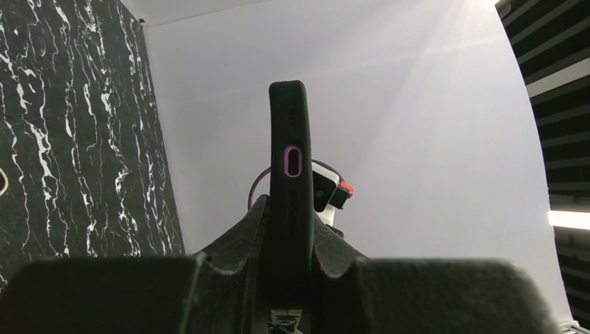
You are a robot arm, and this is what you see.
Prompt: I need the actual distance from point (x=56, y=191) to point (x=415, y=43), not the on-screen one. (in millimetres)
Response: 836 millimetres

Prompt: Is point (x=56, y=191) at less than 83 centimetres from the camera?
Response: yes

